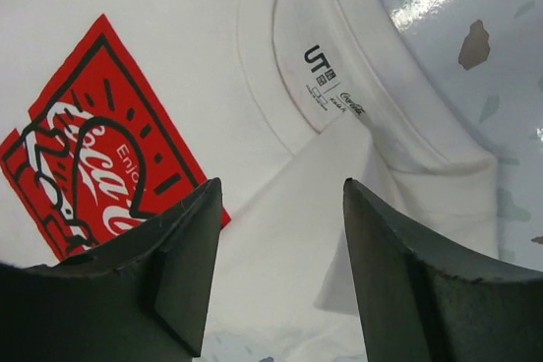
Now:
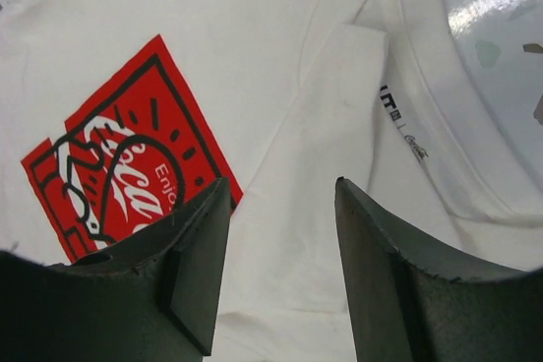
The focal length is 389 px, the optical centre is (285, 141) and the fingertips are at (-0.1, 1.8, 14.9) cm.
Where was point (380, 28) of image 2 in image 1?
out of view
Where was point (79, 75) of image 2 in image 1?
[34, 62]
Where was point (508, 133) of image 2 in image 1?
[436, 81]
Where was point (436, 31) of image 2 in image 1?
out of view
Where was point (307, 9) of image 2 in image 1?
out of view
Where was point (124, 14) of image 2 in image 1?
out of view
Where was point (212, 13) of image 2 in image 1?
out of view
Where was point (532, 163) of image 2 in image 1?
[460, 109]
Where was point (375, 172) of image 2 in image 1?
[318, 134]
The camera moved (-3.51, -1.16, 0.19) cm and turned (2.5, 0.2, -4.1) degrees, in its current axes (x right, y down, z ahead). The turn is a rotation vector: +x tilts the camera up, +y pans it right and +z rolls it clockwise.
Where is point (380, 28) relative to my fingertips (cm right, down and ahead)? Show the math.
Same point in image 1: out of view, so can't triangulate
Estimated depth ≈ 20.9 cm
Right of the camera = (x − centre x) × depth ÷ focal length = (380 − 285) × 20.9 ÷ 389 = 5.1 cm
Down from the camera = (y − centre y) × depth ÷ focal length = (28 − 141) × 20.9 ÷ 389 = -6.1 cm
Offset = (right, down, depth) − fingertips = (5.1, -6.1, 20.9) − (-0.1, 1.8, 14.9) = (5.2, -7.9, 6.0) cm
If I closed now, would that point be between the fingertips? no
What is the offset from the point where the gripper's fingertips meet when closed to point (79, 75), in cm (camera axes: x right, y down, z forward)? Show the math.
Same point in image 1: (34, 62)
Lens distortion: small
With the camera's turn undone = (34, 62) rotated by (-2.5, -0.2, 4.1) degrees = (40, 62)
Parallax in x = 40 − 79 = -39 px
Pixels from centre = 40 − 285 = -245 px
Depth = (focal length × move right − pixels from centre × move ahead) ÷ parallax = (389 × (-3.51) − (-245) × 0.19) ÷ (-39) = (-1365.39 − (-46.55)) ÷ (-39) = -1318.84 ÷ (-39) = 33.8 cm
Right of the camera ≈ -18.1 cm
Down from the camera ≈ -5.9 cm
Offset = (right, down, depth) − fingertips = (-18.1, -5.9, 33.8) − (-0.1, 1.8, 14.9) = (-18.0, -7.7, 18.9) cm
If I closed now, would that point be between the fingertips? no
